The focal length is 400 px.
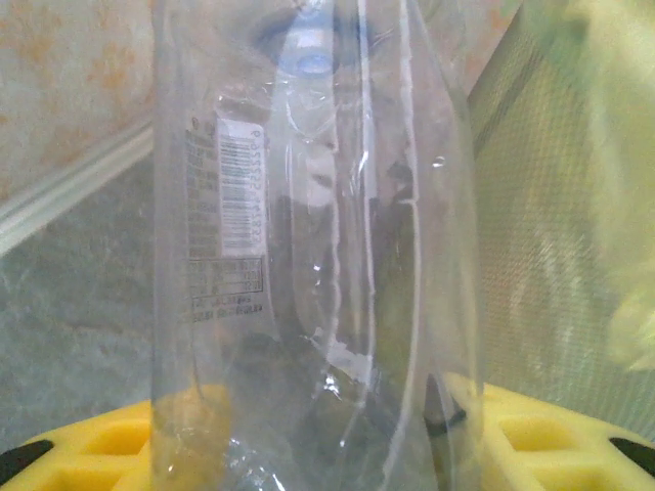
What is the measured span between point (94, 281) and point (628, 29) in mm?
346

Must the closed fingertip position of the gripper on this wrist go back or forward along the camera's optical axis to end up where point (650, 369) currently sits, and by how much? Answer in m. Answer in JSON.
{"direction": "forward", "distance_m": 0.031}

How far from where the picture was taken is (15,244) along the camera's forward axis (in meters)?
0.32

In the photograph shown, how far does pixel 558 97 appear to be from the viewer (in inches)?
4.95

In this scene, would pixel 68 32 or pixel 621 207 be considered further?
pixel 68 32

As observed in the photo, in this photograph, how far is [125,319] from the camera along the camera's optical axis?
30.6cm

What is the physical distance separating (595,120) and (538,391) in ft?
0.43

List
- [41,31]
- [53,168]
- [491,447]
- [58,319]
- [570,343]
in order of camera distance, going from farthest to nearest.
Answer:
1. [53,168]
2. [41,31]
3. [58,319]
4. [570,343]
5. [491,447]

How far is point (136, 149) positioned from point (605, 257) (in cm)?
40.4

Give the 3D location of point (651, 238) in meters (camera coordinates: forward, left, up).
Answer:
(0.110, -0.090, 0.002)

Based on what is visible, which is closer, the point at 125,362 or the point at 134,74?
the point at 125,362

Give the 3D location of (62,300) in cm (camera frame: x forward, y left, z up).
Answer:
(30.2, 19.6, -4.1)

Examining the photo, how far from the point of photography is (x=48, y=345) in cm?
28.2

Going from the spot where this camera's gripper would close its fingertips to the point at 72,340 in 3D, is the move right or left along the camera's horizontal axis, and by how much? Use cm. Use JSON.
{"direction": "left", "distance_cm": 18.2}

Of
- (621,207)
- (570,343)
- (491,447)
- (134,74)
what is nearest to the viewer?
(491,447)

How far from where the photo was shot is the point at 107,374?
0.28 metres

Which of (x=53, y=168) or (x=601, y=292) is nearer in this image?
(x=601, y=292)

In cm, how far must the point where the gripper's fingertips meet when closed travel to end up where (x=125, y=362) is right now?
24.8

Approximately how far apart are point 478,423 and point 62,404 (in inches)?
11.42

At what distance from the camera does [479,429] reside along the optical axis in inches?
2.61

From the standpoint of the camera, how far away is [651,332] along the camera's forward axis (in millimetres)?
113

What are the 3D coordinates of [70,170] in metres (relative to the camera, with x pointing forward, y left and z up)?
(0.387, 0.245, 0.074)

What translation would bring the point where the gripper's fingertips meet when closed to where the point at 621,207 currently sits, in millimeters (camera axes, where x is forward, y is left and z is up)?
(19, -83, 46)

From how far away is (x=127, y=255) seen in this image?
335mm

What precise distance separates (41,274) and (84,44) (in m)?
0.21

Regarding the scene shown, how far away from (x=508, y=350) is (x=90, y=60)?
42.8 cm

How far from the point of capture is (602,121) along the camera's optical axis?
0.11m
